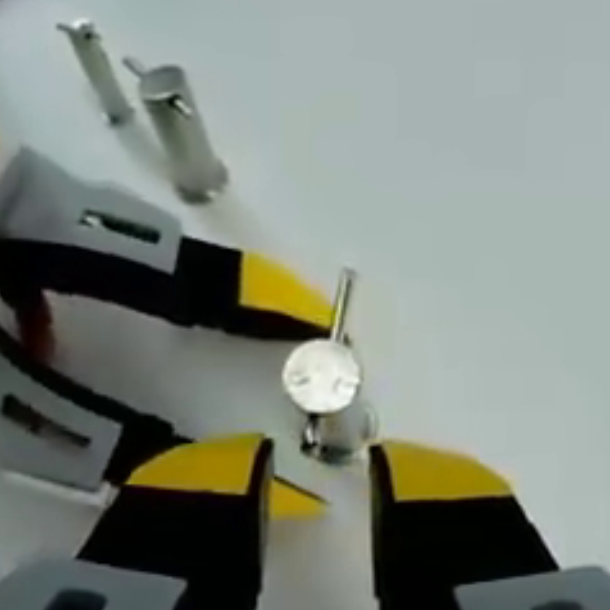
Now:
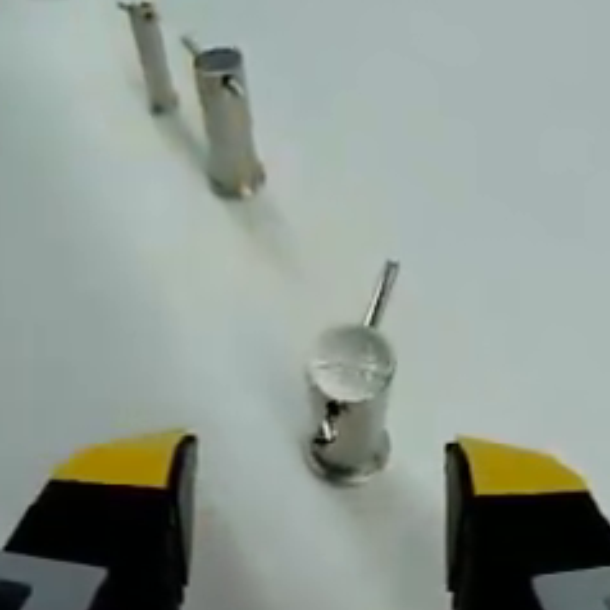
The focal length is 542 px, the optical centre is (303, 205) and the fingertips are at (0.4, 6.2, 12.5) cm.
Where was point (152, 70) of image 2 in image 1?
[102, 86]
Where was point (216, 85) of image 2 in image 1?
[164, 106]
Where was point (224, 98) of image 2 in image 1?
[174, 117]
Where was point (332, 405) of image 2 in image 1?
[310, 414]
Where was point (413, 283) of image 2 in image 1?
[380, 264]
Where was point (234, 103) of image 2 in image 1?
[185, 121]
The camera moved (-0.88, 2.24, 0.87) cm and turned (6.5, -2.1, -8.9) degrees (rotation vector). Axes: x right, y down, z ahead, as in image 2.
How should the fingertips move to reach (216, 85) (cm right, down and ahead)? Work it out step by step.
In image 1: (164, 106)
Lens distortion: small
Without the rotation = (164, 106) rotated by (-6.5, 2.1, 8.9) degrees = (199, 151)
Disparity in y = 151 - 85 = 66 px
Pixels from centre = 151 - 205 = -54 px
Depth = (focal length * move down - pixels from centre * move ahead) / disparity = (542 * 2.24 - (-54) * 0.87) / 66 = (1214.08 - (-46.98)) / 66 = 1261.06 / 66 = 19.1 cm
Right of the camera: about -3.2 cm
Down from the camera: about -4.3 cm
From the fingertips = (right, down, depth) - fingertips = (-3.2, -4.3, 19.1) - (0.4, 6.2, 12.5) = (-3.6, -10.5, 6.6) cm
Is that point where the fingertips would close? no
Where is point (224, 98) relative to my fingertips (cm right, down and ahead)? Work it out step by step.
In image 1: (174, 117)
Lens distortion: small
Without the rotation = (174, 117) rotated by (-6.5, 2.1, 8.9) degrees = (206, 163)
Disparity in y = 163 - 98 = 65 px
Pixels from centre = 163 - 205 = -42 px
Depth = (focal length * move down - pixels from centre * move ahead) / disparity = (542 * 2.24 - (-42) * 0.87) / 65 = (1214.08 - (-36.54)) / 65 = 1250.62 / 65 = 19.2 cm
Right of the camera = (x - centre x) * depth / focal length = (224 - 303) * 19.2 / 542 = -2.8 cm
Down from the camera = (y - centre y) * depth / focal length = (98 - 205) * 19.2 / 542 = -3.8 cm
From the fingertips = (right, down, depth) - fingertips = (-2.8, -3.8, 19.2) - (0.4, 6.2, 12.5) = (-3.2, -10.0, 6.7) cm
Is that point where the fingertips would close? no
